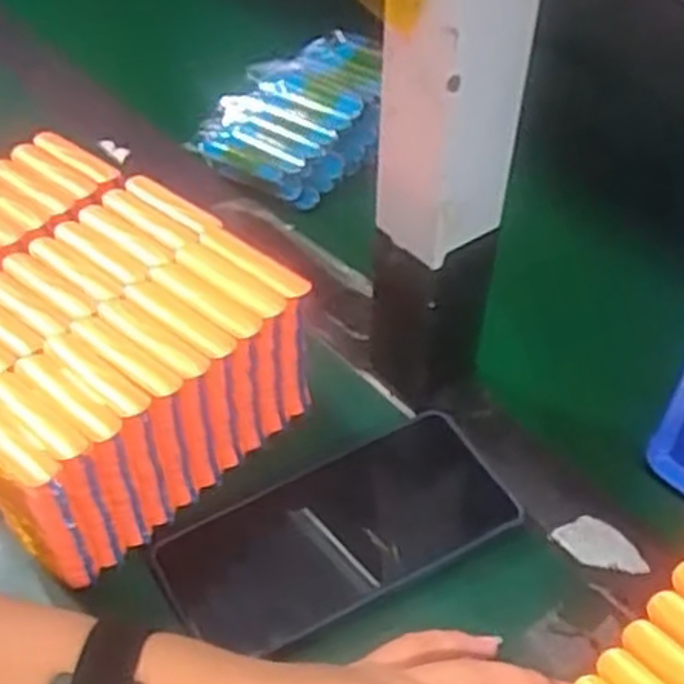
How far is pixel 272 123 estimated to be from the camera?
656mm

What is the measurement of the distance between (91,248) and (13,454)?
0.133 meters

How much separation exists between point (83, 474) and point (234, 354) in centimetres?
8.5

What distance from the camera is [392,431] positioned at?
0.482 m

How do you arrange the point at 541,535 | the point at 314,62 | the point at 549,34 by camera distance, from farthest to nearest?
the point at 549,34 → the point at 314,62 → the point at 541,535

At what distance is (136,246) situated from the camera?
1.524ft

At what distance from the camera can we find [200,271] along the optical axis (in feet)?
1.467

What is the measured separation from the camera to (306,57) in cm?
70.9

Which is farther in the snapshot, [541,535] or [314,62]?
[314,62]

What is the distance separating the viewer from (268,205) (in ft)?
2.070

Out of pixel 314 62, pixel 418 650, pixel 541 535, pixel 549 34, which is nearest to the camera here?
pixel 418 650

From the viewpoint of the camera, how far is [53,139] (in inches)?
21.07

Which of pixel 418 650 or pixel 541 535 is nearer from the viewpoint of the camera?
pixel 418 650

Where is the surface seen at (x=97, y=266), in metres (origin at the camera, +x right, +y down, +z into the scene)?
(-0.117, -0.034, 0.454)

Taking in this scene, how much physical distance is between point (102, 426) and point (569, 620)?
22.5cm

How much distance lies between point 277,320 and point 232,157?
0.804 ft

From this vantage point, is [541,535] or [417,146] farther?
[541,535]

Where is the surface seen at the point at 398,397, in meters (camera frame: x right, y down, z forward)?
(0.030, 0.031, 0.500)

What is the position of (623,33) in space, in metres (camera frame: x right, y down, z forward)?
(0.238, -0.255, 0.860)

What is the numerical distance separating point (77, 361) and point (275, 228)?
235 mm

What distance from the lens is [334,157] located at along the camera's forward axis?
2.108 feet

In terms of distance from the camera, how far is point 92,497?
0.393 meters

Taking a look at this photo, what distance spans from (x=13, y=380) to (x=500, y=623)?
24.1 centimetres
